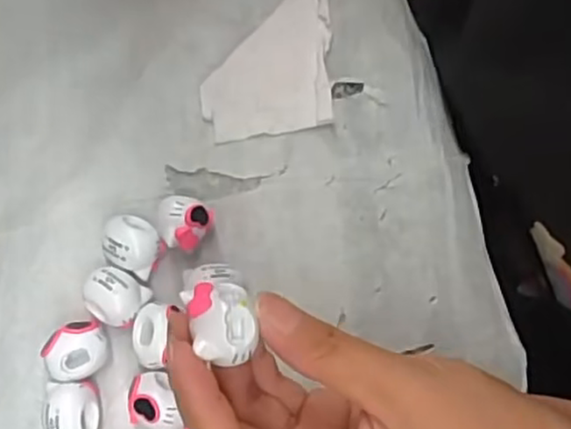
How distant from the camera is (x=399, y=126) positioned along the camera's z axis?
311 millimetres

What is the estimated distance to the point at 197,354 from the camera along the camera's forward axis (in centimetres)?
20.4

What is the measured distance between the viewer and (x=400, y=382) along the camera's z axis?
207 mm

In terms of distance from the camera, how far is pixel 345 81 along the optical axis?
0.316 m

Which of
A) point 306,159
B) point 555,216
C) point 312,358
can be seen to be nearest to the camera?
point 312,358

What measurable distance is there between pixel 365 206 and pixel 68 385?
14.2cm

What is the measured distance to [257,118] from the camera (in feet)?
1.007

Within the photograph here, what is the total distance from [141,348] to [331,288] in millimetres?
82

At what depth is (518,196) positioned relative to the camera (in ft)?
0.961

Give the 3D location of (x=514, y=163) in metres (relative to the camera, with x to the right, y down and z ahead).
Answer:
(0.090, -0.020, 0.281)

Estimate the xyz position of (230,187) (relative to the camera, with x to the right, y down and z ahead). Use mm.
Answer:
(-24, -12, 303)

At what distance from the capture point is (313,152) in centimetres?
30.5

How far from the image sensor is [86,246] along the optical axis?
0.960 ft

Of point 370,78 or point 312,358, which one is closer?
point 312,358

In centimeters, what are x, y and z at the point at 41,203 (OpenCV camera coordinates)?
(-10.6, -0.5, 29.5)

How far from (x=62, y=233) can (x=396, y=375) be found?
0.521 feet

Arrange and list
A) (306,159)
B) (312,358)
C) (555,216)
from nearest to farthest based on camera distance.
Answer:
(312,358)
(555,216)
(306,159)

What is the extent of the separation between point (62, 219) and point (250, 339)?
0.414 feet

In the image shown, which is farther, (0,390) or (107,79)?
(107,79)

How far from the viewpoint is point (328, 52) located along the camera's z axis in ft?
1.041

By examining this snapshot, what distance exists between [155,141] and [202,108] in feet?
0.085

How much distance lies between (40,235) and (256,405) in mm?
124
